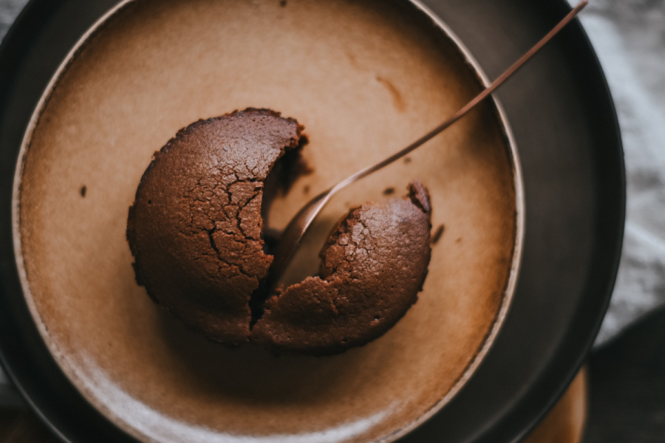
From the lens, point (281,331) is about 0.143 meters away.
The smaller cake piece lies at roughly 0.142 meters from the camera.
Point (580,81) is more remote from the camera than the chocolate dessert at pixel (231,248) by 0.029 meters.
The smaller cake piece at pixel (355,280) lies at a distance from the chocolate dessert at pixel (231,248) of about 0.034 meters.
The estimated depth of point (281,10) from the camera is 0.162 meters.
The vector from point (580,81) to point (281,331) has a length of 0.121 meters.
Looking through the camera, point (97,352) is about 0.157 meters away.
